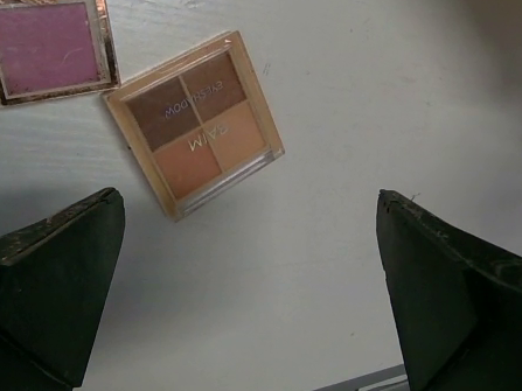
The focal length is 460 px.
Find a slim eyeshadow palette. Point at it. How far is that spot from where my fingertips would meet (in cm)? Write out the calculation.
Where the fingertips would meet: pixel (247, 199), depth ≈ 14.9 cm
Slim eyeshadow palette: pixel (194, 119), depth ≈ 21.5 cm
Ahead = object depth - fingertip depth = 21.5 - 14.9 = 6.6 cm
Right of the fingertips ≈ -2.7 cm
Down from the fingertips ≈ -3.0 cm
Distance = √(ahead² + right² + down²) = √(6.6² + (-2.7)² + (-3.0)²) = 7.7 cm
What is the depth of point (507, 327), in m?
0.068
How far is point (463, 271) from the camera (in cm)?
8.3
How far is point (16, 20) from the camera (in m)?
0.171
